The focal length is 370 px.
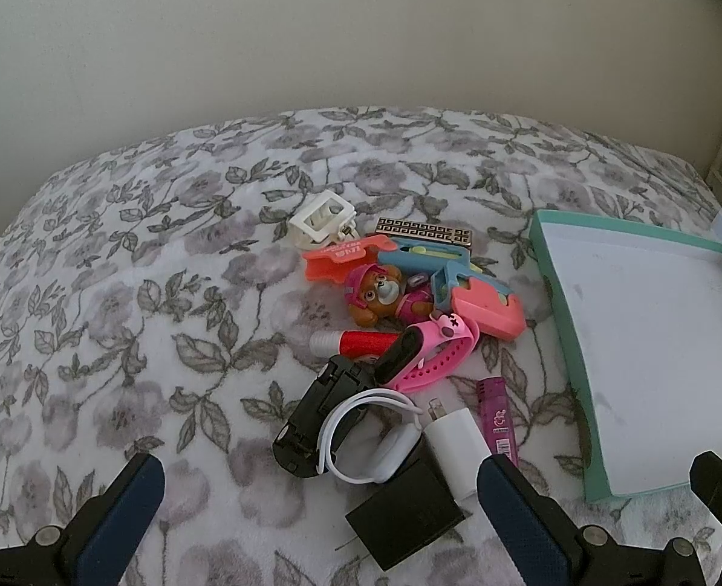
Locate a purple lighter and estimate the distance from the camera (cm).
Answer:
(499, 416), 20.8 cm

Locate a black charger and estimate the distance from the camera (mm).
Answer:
(405, 519), 161 mm

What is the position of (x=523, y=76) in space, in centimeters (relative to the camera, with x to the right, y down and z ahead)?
(25.1, -33.6, 45.7)

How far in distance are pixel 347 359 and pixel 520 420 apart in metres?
0.120

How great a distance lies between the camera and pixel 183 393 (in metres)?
0.242

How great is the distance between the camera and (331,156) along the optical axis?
41.9 centimetres

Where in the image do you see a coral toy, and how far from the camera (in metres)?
(487, 307), 0.228 metres

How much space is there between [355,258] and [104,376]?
9.11 inches

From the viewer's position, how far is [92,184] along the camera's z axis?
495 millimetres

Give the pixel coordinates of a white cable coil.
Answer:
[369,437]

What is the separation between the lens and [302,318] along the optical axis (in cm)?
27.7

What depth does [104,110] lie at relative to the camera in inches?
20.80

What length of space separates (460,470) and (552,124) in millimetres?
517

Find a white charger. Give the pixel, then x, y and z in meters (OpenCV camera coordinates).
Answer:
(456, 440), at (0.050, 0.072, 0.173)

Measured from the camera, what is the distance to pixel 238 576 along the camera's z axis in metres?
0.161

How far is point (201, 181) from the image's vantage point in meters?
0.423

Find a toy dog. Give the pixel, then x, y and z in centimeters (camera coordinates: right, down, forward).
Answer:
(381, 295), at (1.3, 0.1, 24.7)

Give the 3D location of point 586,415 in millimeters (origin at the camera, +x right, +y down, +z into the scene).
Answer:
(142, 69, 191)

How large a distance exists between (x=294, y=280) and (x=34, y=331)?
0.314m

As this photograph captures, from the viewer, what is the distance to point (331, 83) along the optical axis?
0.508m

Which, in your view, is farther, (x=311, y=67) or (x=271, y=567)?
(x=311, y=67)

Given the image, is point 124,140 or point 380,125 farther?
point 124,140

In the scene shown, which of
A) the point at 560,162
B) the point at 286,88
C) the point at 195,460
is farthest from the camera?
the point at 286,88
